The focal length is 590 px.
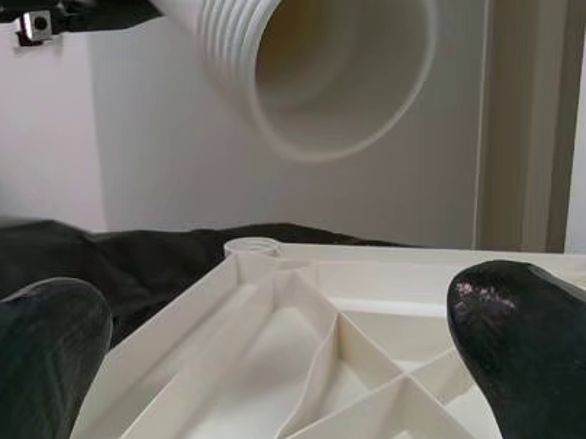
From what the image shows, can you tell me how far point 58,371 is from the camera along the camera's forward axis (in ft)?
0.254

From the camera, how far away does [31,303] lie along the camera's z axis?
0.077 metres

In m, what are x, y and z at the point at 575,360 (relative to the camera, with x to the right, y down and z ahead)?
(0.034, 0.017, 0.074)

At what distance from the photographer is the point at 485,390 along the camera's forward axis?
97 millimetres

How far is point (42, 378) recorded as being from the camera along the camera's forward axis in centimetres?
7.2

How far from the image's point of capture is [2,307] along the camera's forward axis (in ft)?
0.246

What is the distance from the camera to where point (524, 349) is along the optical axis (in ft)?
0.274

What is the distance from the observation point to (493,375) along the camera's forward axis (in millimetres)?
91

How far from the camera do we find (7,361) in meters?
0.063

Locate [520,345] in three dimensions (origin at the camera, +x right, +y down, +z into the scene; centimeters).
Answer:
(3.1, 1.7, 8.4)

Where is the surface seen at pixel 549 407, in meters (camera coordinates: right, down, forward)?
(0.032, 0.024, 0.078)

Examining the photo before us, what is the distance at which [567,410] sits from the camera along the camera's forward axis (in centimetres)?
7.4
